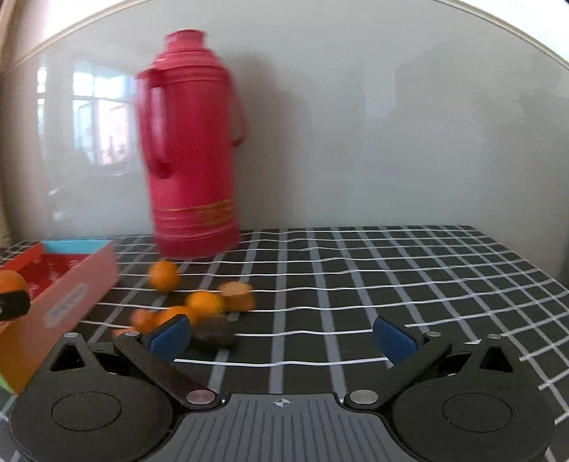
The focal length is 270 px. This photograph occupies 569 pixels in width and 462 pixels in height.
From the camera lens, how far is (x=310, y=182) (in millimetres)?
511

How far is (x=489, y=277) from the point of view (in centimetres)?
30.3

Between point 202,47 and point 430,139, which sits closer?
point 202,47

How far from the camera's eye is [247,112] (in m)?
0.474

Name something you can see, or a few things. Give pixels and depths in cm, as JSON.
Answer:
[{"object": "thermos flask", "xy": [194, 149], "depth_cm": 35.8}, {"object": "open box", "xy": [74, 290], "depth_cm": 23.1}, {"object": "table", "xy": [394, 275], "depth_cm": 33.3}, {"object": "single tangerine", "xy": [165, 275], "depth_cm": 28.9}]

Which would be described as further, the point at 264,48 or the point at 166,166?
the point at 264,48

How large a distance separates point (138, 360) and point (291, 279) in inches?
10.68

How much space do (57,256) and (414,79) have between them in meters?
0.712

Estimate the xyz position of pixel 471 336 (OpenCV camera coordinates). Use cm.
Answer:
(17.9, 9.7, 20.6)

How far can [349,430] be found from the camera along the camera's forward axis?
4.3cm

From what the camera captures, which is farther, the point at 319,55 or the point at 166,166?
the point at 319,55

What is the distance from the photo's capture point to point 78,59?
41.9 centimetres

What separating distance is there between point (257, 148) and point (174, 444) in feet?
1.626

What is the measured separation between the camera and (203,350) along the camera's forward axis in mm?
214

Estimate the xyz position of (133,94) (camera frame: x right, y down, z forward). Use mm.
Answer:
(-305, -285, 457)

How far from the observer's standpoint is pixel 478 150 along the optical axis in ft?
1.592

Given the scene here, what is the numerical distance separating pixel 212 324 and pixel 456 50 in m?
0.679

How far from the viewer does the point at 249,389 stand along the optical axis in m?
0.174
